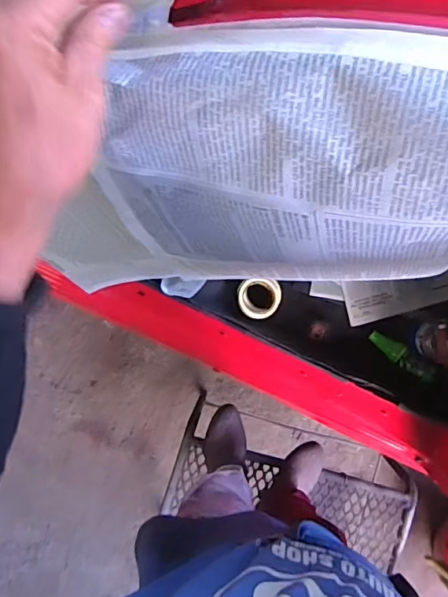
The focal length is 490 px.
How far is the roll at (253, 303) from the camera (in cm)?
121.4
